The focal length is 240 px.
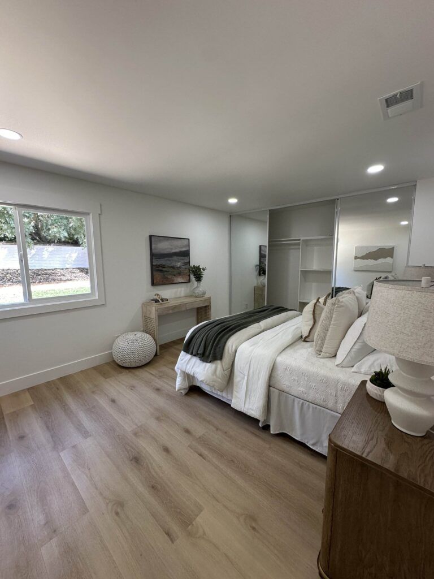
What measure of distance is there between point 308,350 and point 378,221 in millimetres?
2370

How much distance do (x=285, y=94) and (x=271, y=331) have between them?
1.95m

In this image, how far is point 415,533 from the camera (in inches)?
31.9

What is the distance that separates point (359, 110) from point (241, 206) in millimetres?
2966

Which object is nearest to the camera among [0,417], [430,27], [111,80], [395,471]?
[395,471]

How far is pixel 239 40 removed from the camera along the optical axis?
42.4 inches

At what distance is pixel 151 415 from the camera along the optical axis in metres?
2.20

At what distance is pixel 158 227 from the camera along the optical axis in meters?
3.79

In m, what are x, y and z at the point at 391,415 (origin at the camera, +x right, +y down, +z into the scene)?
(0.76, 0.54, 1.02)

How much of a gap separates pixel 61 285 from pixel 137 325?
116 cm

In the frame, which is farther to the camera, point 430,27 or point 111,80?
point 111,80

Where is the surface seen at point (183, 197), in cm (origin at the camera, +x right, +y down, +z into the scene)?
(-54, -147, 378)

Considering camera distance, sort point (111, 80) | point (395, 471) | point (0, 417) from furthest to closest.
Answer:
point (0, 417)
point (111, 80)
point (395, 471)

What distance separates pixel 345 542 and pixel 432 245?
324 cm

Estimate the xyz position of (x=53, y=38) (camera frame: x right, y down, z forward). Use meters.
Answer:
(-0.74, -1.13, 1.06)

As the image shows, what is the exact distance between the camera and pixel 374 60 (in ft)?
3.85

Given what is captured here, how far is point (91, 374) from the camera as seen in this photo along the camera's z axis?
3.02 meters

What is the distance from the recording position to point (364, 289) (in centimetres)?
343

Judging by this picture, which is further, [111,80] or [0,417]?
[0,417]

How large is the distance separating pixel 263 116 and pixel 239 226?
3538mm

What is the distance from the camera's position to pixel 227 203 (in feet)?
13.6

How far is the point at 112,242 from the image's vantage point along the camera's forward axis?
10.8 feet

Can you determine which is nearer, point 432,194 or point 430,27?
point 430,27
